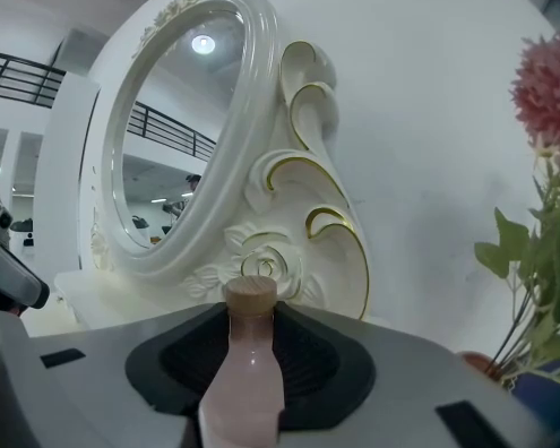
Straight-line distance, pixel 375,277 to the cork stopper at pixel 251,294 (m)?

0.122 meters

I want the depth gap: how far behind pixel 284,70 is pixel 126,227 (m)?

0.152 meters

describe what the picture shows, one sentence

A gripper is at a pink bottle with a stopper, in front of an ornate white dresser mirror with gold trim, with flowers off to the right.

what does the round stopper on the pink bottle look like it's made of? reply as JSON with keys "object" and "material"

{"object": "stopper", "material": "wood or cork"}

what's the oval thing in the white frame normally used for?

looking at your reflection

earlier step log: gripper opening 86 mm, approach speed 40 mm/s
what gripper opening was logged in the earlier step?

86 mm

